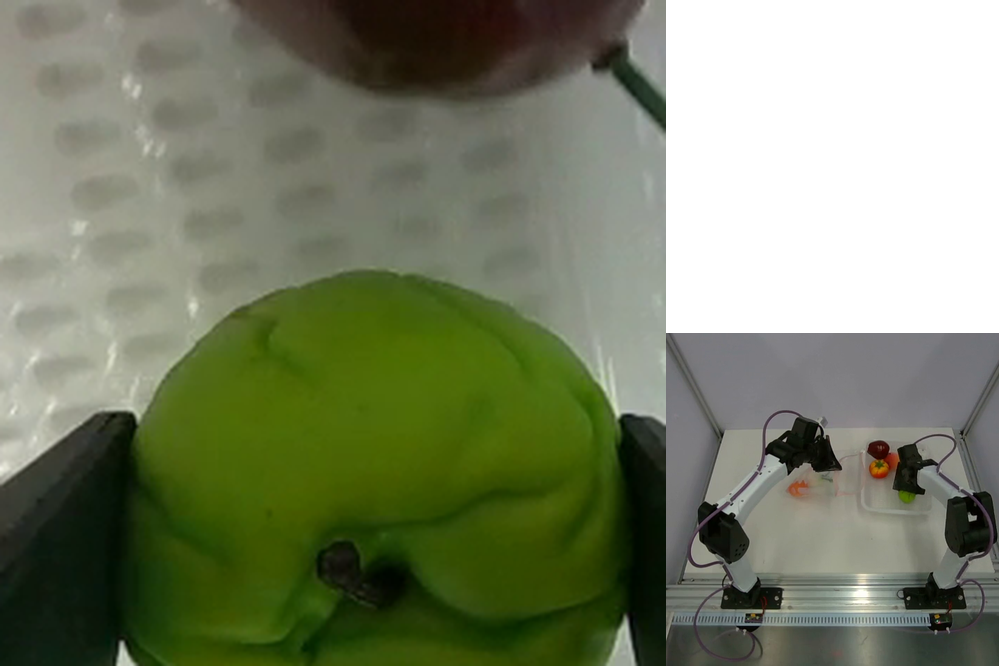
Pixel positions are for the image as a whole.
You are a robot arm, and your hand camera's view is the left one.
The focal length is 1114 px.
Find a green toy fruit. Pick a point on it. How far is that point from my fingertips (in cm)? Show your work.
Where the fingertips would meet: at (374, 445), depth ≈ 14.9 cm
Green toy fruit: at (372, 516), depth ≈ 11.6 cm
Ahead = object depth - fingertip depth = 11.6 - 14.9 = -3.3 cm
Right of the fingertips ≈ 0.0 cm
Down from the fingertips ≈ 0.3 cm
Straight-line distance = √(ahead² + right² + down²) = √((-3.3)² + 0.0² + 0.3²) = 3.3 cm
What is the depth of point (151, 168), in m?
0.18
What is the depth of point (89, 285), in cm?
18.6
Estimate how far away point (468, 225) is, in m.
0.19
